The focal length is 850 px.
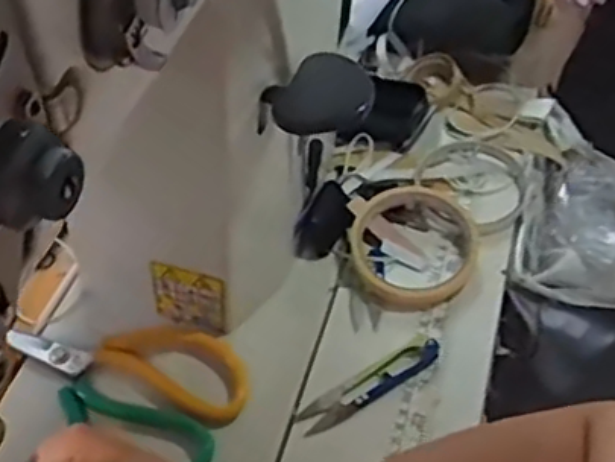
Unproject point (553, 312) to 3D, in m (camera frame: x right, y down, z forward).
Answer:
(0.178, 0.059, 0.620)

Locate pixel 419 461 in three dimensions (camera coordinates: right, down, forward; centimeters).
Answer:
(5.2, 10.7, 39.6)

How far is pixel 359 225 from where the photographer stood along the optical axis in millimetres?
621

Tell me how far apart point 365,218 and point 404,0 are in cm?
21.9

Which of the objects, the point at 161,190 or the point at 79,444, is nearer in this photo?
the point at 79,444

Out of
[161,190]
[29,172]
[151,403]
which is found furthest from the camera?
[151,403]

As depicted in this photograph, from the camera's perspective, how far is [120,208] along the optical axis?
50.9 cm

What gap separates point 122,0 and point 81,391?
0.360 meters

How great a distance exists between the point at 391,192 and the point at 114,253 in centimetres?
20.4

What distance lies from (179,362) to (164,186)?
134mm

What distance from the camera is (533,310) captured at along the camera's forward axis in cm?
61.2

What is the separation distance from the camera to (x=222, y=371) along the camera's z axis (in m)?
0.557

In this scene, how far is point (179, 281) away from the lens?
1.773 ft

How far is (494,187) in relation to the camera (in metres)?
0.654

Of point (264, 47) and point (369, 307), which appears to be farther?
point (369, 307)

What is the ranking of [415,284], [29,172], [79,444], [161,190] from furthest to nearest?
[415,284], [161,190], [79,444], [29,172]

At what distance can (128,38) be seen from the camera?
224 millimetres

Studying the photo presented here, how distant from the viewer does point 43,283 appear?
0.591 metres

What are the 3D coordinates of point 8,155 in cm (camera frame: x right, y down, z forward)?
(-5.9, -1.5, 16.8)

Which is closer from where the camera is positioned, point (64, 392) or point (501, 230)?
point (64, 392)

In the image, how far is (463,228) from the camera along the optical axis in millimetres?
614

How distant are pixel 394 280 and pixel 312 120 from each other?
0.199 m

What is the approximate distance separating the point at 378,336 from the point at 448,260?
0.077 meters
